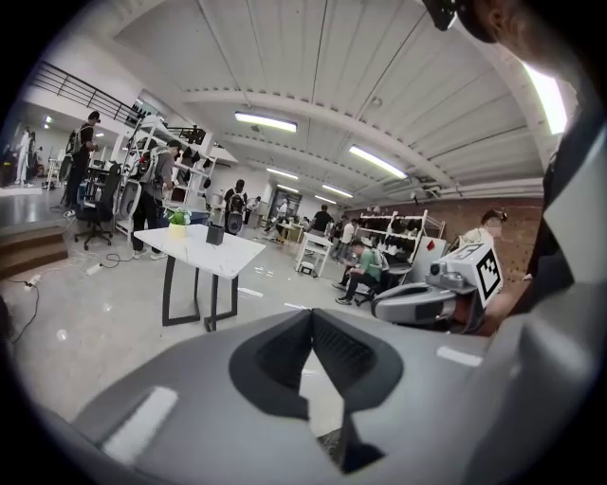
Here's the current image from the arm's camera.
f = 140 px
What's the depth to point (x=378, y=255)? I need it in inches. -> About 87.1 in.
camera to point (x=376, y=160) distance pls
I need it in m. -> Maybe 2.203 m.
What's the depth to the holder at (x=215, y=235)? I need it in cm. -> Approximately 83.8 cm.
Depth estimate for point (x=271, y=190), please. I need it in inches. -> Its depth is about 192.5 in.
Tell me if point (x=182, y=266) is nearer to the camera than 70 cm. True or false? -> False
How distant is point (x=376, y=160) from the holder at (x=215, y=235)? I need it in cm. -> About 267.8 cm.
